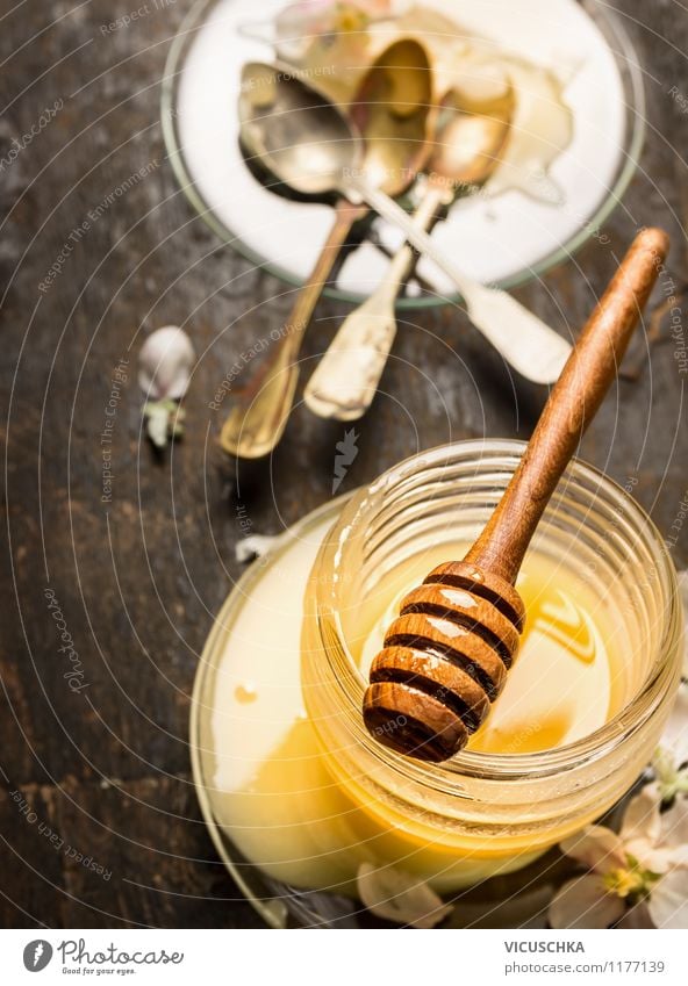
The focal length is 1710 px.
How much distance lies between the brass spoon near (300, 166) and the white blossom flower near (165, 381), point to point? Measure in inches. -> approximately 2.9 inches
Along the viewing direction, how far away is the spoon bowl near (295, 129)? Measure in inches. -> approximately 19.6 inches
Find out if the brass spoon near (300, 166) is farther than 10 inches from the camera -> yes
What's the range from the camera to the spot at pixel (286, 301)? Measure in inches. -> approximately 19.4 inches
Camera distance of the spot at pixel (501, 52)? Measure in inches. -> approximately 20.0 inches
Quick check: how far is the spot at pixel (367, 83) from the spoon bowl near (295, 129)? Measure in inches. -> approximately 1.0 inches
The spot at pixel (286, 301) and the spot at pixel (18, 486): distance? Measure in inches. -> approximately 3.7 inches
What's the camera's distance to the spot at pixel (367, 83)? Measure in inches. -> approximately 19.6 inches
